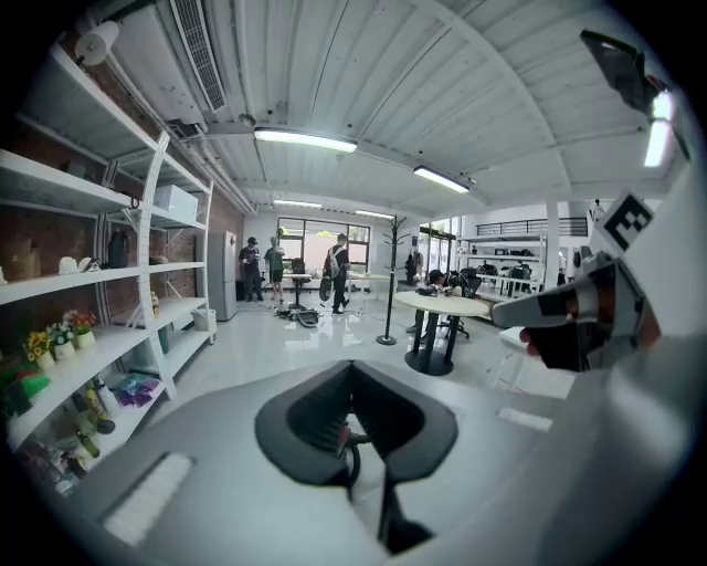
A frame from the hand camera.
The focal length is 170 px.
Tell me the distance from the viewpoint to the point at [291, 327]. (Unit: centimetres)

Maybe 249cm.

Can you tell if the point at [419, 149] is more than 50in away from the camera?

Yes

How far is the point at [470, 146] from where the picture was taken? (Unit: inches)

65in, roughly.

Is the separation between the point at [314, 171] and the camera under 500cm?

Yes

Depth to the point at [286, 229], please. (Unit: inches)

196in.

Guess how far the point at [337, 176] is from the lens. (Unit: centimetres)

It's 311cm away.

